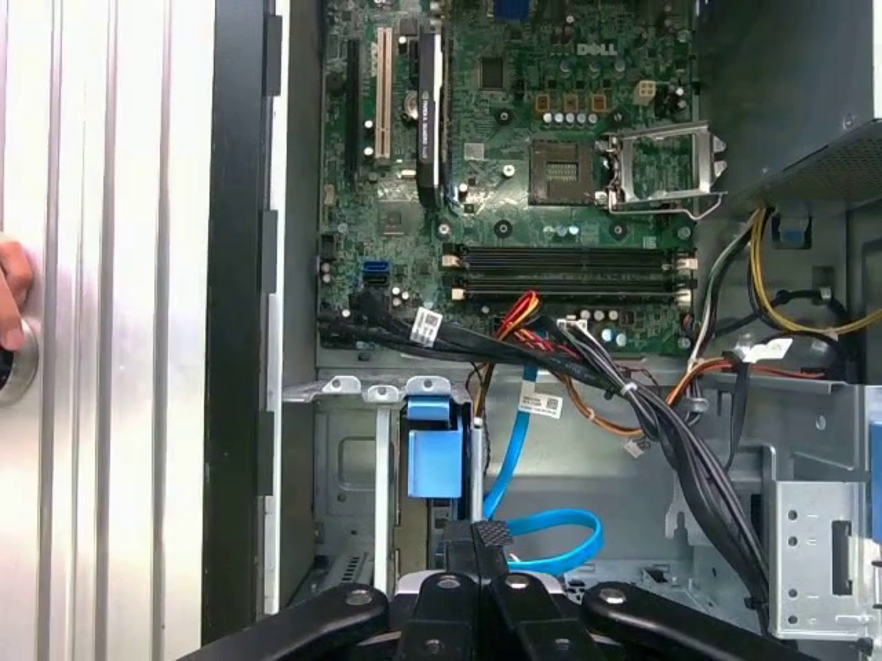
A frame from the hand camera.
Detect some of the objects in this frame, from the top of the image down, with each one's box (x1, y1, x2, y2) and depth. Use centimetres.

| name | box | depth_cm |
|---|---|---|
| green motherboard | [320, 0, 696, 355] | 36.1 |
| metal drive bracket | [595, 121, 726, 220] | 35.6 |
| yellow wire | [750, 209, 882, 336] | 34.3 |
| black cable bundle | [320, 292, 769, 631] | 25.3 |
| metal drive bracket | [283, 375, 470, 403] | 21.7 |
| blue plastic latch | [407, 395, 463, 499] | 21.7 |
| metal drive bracket | [373, 405, 398, 594] | 21.9 |
| blue plastic latch | [870, 423, 882, 543] | 20.7 |
| metal drive bracket | [770, 482, 879, 642] | 20.9 |

